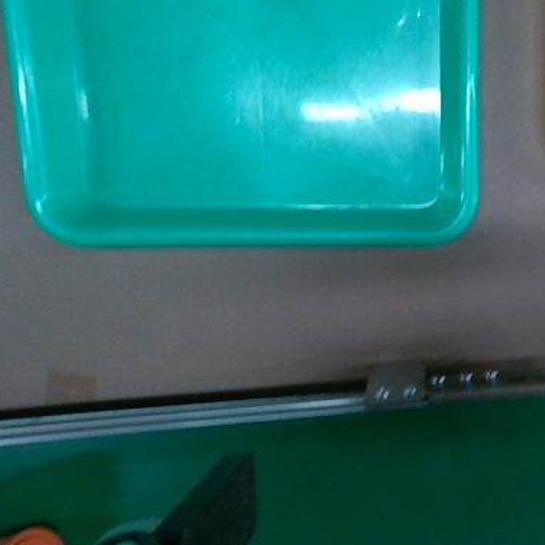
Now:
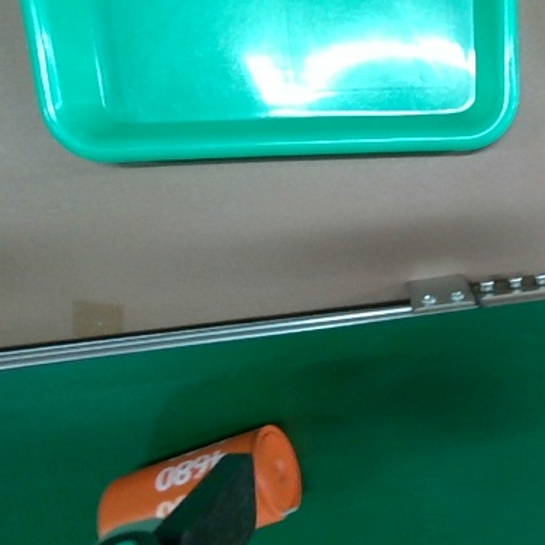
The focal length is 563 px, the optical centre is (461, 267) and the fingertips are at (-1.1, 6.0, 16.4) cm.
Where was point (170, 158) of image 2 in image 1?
[145, 246]
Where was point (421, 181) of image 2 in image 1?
[385, 270]
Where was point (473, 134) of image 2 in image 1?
[434, 231]
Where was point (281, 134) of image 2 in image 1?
[255, 225]
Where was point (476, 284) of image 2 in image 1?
[430, 377]
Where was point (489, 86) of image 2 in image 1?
[451, 187]
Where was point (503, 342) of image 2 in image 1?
[451, 438]
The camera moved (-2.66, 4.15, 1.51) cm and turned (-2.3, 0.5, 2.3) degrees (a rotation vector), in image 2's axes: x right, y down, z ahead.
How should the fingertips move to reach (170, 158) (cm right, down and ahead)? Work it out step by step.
Same point in image 1: (145, 246)
Lens distortion: small
Without the rotation = (145, 246) rotated by (2.3, -0.5, -2.3) degrees = (137, 236)
Parallax in y = 236 - 158 = 78 px
Pixels from centre = 236 - 267 = -31 px
Depth = (focal length * move down - pixels from centre * move ahead) / parallax = (563 * 4.15 - (-31) * 1.51) / 78 = (2336.45 - (-46.81)) / 78 = 2383.26 / 78 = 30.6 cm
Right of the camera ≈ -16.0 cm
Down from the camera ≈ -6.0 cm
From the fingertips = (right, down, depth) - fingertips = (-16.0, -6.0, 30.6) - (-1.1, 6.0, 16.4) = (-14.9, -12.0, 14.2) cm
Between the fingers? no
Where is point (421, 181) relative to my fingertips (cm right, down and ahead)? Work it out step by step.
Same point in image 1: (385, 270)
Lens distortion: small
Without the rotation = (385, 270) rotated by (2.3, -0.5, -2.3) degrees = (380, 251)
Parallax in y = 251 - 181 = 70 px
Pixels from centre = 251 - 267 = -16 px
Depth = (focal length * move down - pixels from centre * move ahead) / parallax = (563 * 4.15 - (-16) * 1.51) / 70 = (2336.45 - (-24.16)) / 70 = 2360.61 / 70 = 33.7 cm
Right of the camera = (x - centre x) * depth / focal length = (421 - 461) * 33.7 / 563 = -2.4 cm
Down from the camera = (y - centre y) * depth / focal length = (181 - 267) * 33.7 / 563 = -5.1 cm
From the fingertips = (right, down, depth) - fingertips = (-2.4, -5.1, 33.7) - (-1.1, 6.0, 16.4) = (-1.3, -11.1, 17.3) cm
Between the fingers? no
